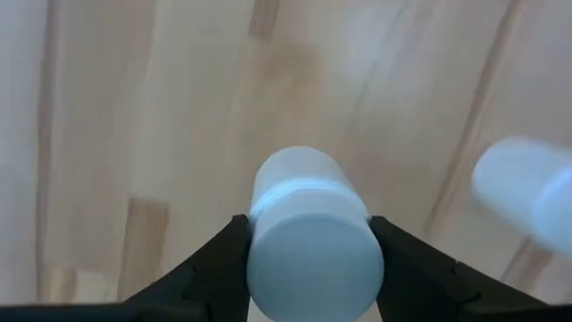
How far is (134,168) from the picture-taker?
0.187 meters

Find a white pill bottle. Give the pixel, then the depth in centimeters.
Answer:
(314,242), 8.8 centimeters

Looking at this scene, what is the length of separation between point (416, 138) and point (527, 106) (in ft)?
0.195

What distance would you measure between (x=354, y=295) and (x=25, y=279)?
210mm

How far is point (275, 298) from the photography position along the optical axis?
0.293 ft

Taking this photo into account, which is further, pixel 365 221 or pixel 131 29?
pixel 131 29

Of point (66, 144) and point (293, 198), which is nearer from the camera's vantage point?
point (293, 198)

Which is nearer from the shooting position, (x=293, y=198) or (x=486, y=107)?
(x=293, y=198)

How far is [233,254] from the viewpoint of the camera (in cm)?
7.8

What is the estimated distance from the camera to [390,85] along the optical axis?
7.08 inches

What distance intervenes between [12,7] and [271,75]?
0.421ft

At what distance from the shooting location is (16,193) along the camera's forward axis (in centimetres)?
18.8

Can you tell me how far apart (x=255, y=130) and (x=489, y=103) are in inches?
4.82

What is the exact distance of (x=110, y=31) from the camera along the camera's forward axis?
0.554 ft

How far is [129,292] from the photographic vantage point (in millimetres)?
206

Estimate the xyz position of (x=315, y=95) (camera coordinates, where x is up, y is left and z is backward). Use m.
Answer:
(0.033, -0.015, -0.180)

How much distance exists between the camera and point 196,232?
0.647 feet

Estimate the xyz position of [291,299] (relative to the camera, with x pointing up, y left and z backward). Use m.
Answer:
(-0.036, -0.001, -0.090)
